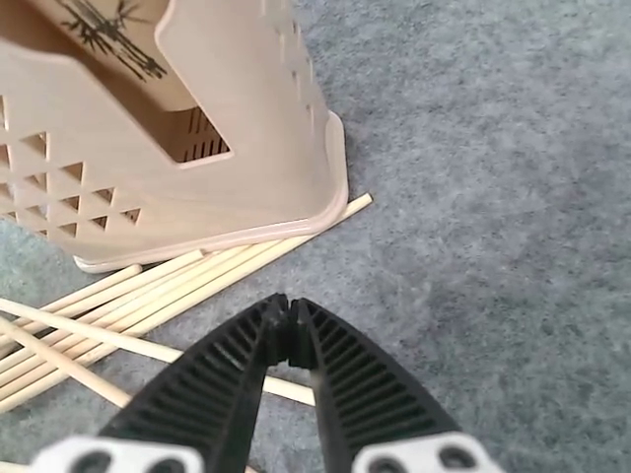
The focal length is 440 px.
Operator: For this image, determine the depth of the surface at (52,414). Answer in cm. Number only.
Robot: 19.8
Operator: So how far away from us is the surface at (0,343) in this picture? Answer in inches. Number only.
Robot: 8.5
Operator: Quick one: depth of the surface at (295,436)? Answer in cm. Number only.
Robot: 16.5
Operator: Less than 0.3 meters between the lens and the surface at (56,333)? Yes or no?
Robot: yes
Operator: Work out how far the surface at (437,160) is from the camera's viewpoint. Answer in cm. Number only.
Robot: 19.9
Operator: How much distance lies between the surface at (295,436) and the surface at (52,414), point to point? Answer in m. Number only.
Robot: 0.115
